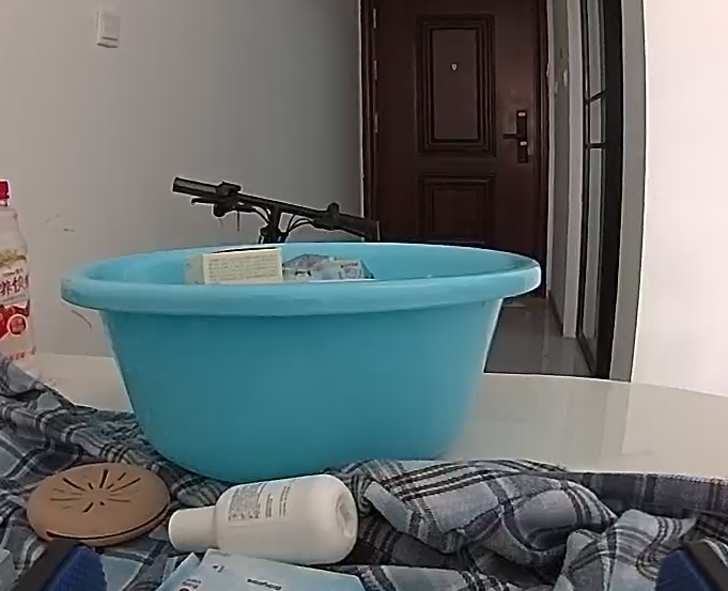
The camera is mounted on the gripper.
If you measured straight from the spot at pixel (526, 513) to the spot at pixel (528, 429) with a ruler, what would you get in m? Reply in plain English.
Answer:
roughly 0.204 m
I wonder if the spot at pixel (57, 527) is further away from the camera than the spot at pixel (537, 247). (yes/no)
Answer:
no
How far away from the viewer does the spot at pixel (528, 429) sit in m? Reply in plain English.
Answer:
Close to 0.453 m.
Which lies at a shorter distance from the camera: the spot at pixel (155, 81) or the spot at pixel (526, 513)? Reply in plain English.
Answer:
I'd say the spot at pixel (526, 513).
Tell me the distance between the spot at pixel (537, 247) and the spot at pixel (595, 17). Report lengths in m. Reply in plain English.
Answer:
The distance is about 1.828 m.
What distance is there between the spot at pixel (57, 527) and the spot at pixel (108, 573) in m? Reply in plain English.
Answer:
About 0.038 m apart.
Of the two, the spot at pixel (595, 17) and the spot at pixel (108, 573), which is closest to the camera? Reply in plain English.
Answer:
Going with the spot at pixel (108, 573).
